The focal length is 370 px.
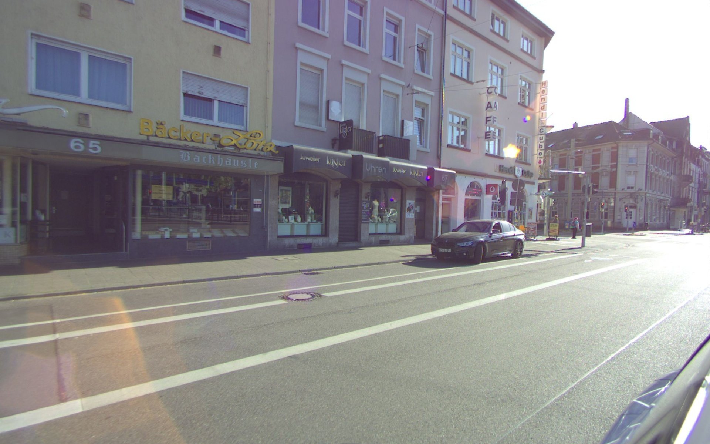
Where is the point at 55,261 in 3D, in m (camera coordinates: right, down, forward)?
(-7.62, 1.09, 9.50)

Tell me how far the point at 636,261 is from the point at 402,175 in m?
9.59

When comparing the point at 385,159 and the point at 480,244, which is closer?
the point at 480,244

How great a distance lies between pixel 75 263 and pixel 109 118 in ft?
12.6

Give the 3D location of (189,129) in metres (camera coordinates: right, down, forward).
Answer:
(-5.05, -2.67, 11.51)

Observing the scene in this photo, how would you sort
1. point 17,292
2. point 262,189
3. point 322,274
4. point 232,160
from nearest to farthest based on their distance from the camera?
point 17,292 → point 322,274 → point 232,160 → point 262,189

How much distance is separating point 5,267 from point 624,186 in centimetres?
5826

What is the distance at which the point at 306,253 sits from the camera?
42.1ft

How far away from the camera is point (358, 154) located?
47.2 feet

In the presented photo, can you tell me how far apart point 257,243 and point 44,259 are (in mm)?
5824

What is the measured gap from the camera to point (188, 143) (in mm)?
11506

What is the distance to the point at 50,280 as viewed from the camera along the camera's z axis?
7.50 m

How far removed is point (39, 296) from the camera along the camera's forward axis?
6643 millimetres

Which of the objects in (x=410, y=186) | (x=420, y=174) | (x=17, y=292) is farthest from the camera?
(x=410, y=186)

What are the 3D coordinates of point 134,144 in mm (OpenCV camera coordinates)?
(-5441, -1762, 9238)

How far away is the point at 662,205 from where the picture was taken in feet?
170

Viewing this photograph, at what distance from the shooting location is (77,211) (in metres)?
15.0

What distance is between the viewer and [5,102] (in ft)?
28.8

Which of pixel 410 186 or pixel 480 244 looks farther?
pixel 410 186

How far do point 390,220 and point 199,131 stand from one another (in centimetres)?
1022

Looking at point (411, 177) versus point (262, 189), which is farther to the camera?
point (411, 177)

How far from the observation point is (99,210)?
43.6ft

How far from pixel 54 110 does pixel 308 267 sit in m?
7.58
